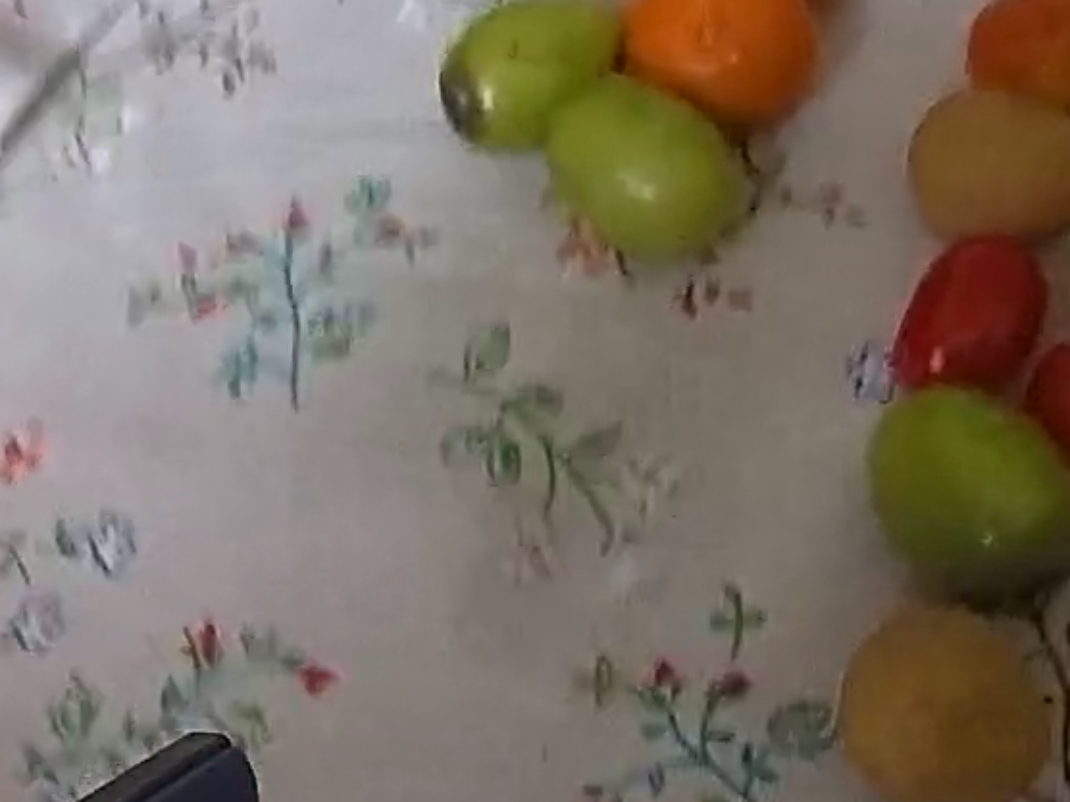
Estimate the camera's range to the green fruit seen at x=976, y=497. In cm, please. Approx. 19.8 centimeters.
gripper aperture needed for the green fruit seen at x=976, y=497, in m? Approx. 0.026 meters.
